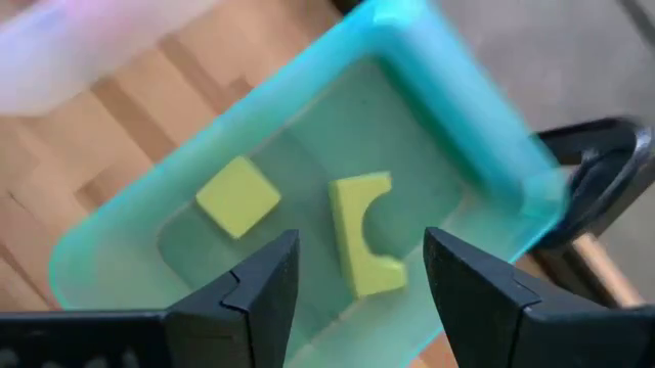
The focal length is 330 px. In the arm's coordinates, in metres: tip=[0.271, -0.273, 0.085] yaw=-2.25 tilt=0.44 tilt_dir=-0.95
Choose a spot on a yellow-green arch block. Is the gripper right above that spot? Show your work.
Yellow-green arch block: pixel (360, 235)
Spot straight below the gripper: (337, 228)
Offset right in the picture: about 0.011 m
Offset up in the picture: about -0.004 m
Picture right, in the arm's axes = (cos(yaw), sin(yaw)) = (cos(-2.25), sin(-2.25)) = (-0.628, -0.778)
Picture up, in the arm's axes = (-sin(yaw), cos(yaw)) = (0.778, -0.628)
Move = offset right * picture right + offset up * picture up = 0.011 * (-0.628, -0.778) + (-0.004) * (0.778, -0.628) = (-0.010, -0.006) m
Target = tip + move = (0.271, -0.273) + (-0.010, -0.006) = (0.261, -0.279) m
Length of the move = sqrt((-0.010)^2 + (-0.006)^2) = 0.012 m
Lined up (within 0.02 m)? 0.012 < 0.02, so yes
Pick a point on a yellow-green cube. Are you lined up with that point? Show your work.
Yellow-green cube: pixel (237, 196)
Spot straight below the gripper: (337, 228)
Offset right in the picture: about -0.051 m
Offset up in the picture: about 0.017 m
Picture right, in the arm's axes = (cos(yaw), sin(yaw)) = (cos(-2.25), sin(-2.25)) = (-0.628, -0.778)
Picture up, in the arm's axes = (-sin(yaw), cos(yaw)) = (0.778, -0.628)
Move = offset right * picture right + offset up * picture up = -0.051 * (-0.628, -0.778) + 0.017 * (0.778, -0.628) = (0.045, 0.029) m
Target = tip + move = (0.271, -0.273) + (0.045, 0.029) = (0.316, -0.244) m
Length of the move = sqrt(0.045^2 + 0.029^2) = 0.054 m
Lined up (within 0.02 m)? 0.054 >= 0.02, so no
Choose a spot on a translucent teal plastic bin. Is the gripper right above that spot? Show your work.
Translucent teal plastic bin: pixel (306, 194)
Spot straight below the gripper: (337, 228)
Offset right in the picture: about -0.016 m
Offset up in the picture: about 0.019 m
Picture right, in the arm's axes = (cos(yaw), sin(yaw)) = (cos(-2.25), sin(-2.25)) = (-0.628, -0.778)
Picture up, in the arm's axes = (-sin(yaw), cos(yaw)) = (0.778, -0.628)
Move = offset right * picture right + offset up * picture up = -0.016 * (-0.628, -0.778) + 0.019 * (0.778, -0.628) = (0.025, 0.001) m
Target = tip + move = (0.271, -0.273) + (0.025, 0.001) = (0.296, -0.272) m
Length of the move = sqrt(0.025^2 + 0.001^2) = 0.025 m
Lined up (within 0.02 m)? 0.025 >= 0.02, so no
